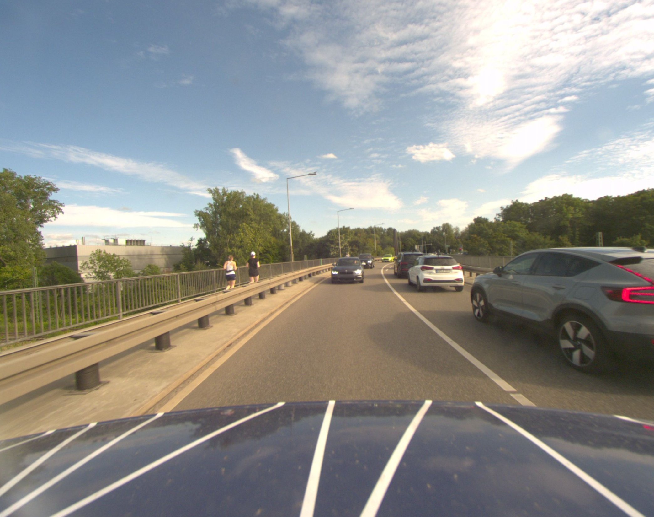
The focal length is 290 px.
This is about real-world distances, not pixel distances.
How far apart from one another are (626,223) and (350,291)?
3453 inches

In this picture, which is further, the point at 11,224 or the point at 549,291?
the point at 11,224

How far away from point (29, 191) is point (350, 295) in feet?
336

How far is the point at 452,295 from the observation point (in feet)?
36.1

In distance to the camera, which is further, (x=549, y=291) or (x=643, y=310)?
(x=549, y=291)

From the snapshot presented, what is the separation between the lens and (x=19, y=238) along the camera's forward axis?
70.3m

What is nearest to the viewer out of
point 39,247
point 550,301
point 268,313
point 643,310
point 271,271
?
point 643,310

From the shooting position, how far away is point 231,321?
7.07 metres

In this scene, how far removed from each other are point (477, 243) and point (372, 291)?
70500mm

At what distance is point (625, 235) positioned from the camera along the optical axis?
6683 cm

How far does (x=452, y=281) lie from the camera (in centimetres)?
1078

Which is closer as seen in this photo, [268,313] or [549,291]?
[549,291]

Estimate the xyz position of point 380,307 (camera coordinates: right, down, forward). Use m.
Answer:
(1.67, 1.54, 8.93)

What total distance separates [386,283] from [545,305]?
11825 millimetres

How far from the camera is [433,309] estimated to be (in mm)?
8434

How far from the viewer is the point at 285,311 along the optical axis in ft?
28.0

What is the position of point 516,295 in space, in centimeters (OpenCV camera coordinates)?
(322, 62, 477)

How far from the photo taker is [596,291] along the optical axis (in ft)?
11.1

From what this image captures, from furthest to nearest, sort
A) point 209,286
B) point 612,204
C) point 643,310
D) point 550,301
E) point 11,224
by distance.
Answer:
point 612,204
point 11,224
point 209,286
point 550,301
point 643,310

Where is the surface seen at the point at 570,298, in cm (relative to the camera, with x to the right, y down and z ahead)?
(318, 53, 368)

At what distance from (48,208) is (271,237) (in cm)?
6068

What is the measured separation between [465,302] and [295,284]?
8.39m

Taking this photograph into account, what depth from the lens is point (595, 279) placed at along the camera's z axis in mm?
3462
